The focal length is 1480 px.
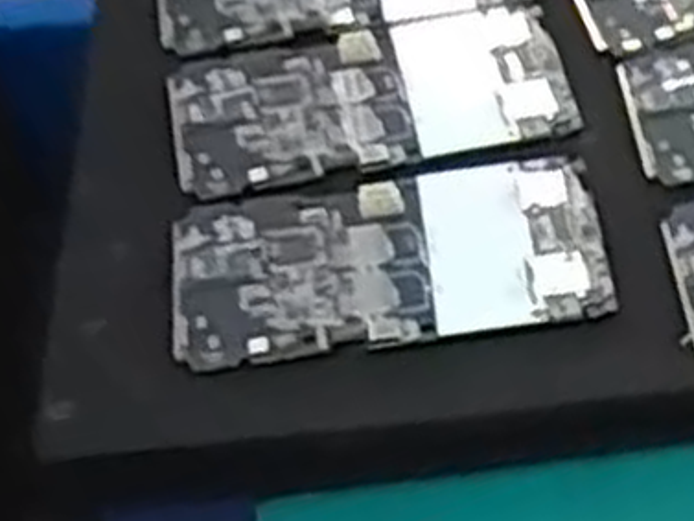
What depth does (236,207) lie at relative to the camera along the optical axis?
49.0 cm

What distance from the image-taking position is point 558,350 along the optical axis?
439mm

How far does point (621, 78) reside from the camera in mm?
513

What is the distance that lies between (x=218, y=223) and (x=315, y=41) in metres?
0.089

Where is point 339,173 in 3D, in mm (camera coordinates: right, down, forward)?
(-2, -28, 492)

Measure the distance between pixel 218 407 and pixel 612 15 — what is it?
207 mm

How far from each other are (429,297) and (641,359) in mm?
69

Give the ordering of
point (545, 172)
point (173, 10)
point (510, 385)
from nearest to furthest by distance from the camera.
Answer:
1. point (510, 385)
2. point (545, 172)
3. point (173, 10)

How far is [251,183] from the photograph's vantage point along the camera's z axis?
49.6cm

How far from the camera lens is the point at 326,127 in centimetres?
51.0

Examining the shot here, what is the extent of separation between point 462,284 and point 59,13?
360mm

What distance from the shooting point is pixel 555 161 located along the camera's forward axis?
488 millimetres

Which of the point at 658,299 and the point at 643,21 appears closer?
the point at 658,299

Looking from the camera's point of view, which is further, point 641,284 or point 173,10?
point 173,10

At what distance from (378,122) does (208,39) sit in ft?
0.247

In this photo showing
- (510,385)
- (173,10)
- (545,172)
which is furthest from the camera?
(173,10)

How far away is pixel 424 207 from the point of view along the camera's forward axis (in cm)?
47.9

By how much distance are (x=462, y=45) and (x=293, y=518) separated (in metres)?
0.179

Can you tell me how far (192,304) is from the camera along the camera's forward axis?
46.0 centimetres

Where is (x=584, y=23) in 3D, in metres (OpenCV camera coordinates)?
(0.084, -0.085, 0.528)

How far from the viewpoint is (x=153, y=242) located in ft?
1.576

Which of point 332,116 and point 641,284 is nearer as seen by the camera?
point 641,284

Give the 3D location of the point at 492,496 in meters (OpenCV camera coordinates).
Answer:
(0.043, 0.071, 0.444)
